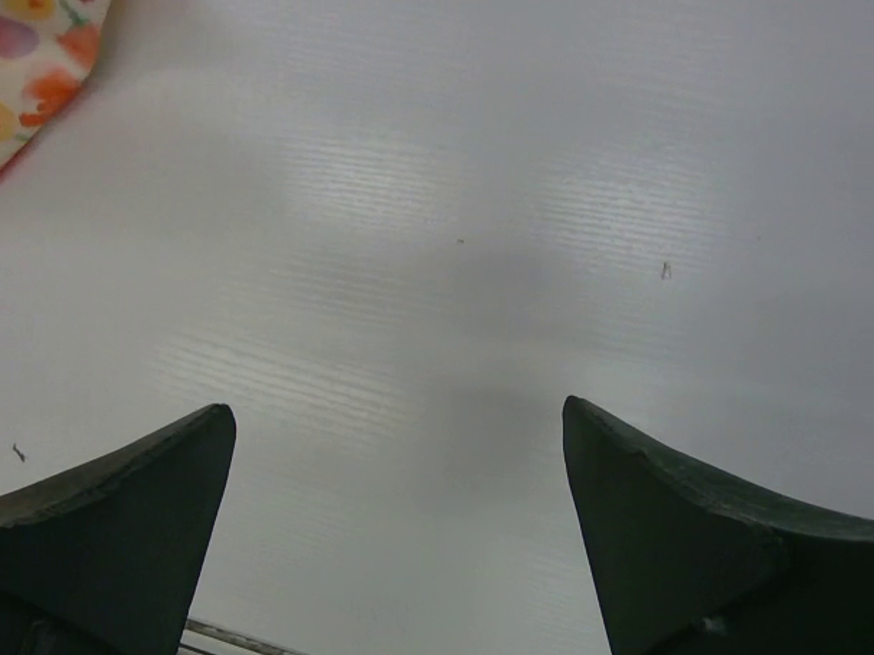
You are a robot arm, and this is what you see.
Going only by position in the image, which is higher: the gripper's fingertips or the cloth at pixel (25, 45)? In the image, the cloth at pixel (25, 45) appears higher than the gripper's fingertips.
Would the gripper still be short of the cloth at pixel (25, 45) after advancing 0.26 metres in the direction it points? no
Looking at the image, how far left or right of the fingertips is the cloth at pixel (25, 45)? From here, 0.172 metres to the left.
